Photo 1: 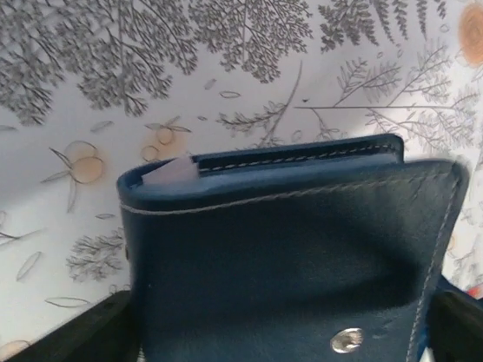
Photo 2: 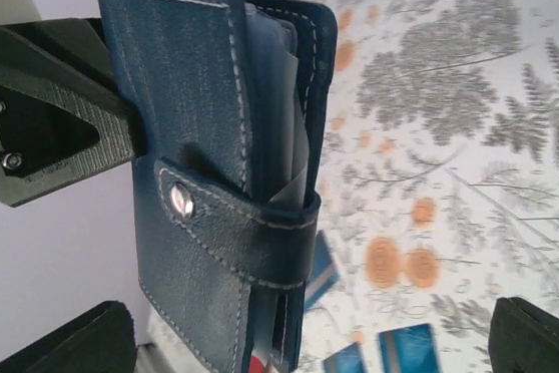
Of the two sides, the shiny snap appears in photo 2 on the left.
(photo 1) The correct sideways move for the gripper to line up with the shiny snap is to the right.
